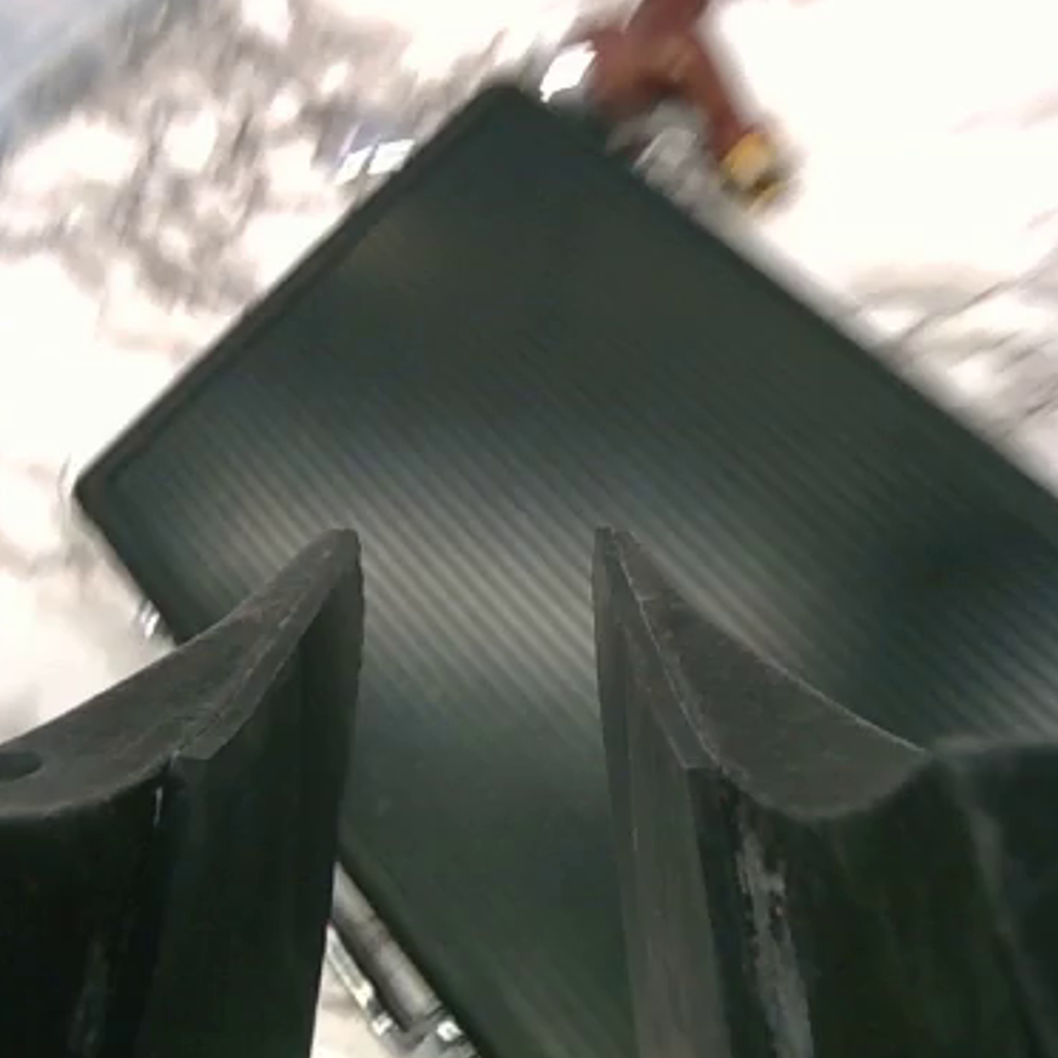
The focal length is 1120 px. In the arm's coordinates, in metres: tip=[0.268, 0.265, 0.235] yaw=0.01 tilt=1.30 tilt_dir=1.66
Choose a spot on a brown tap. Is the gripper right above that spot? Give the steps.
Brown tap: pixel (649, 58)
Going straight down, the gripper lands at: (698, 753)
Gap right in the image ≈ 0.005 m, ignoring height (the point only appears left of the landing spot because of the viewpoint)
Gap up in the image ≈ 0.233 m
Image right, in the arm's axes = (cos(yaw), sin(yaw)) = (cos(0.01), sin(0.01)) = (1.000, 0.010)
Image up, in the arm's axes = (-sin(yaw), cos(yaw)) = (-0.010, 1.000)
Move = gap right × image right + gap up × image up = 0.005 × (1.000, 0.010) + 0.233 × (-0.010, 1.000) = (0.003, 0.233) m
New position = tip + move = (0.268, 0.265) + (0.003, 0.233) = (0.271, 0.498) m
Length of the move = √(0.003² + 0.233²) = 0.233 m
Lined up (within 0.02 m)? 0.233 ≥ 0.02, so no
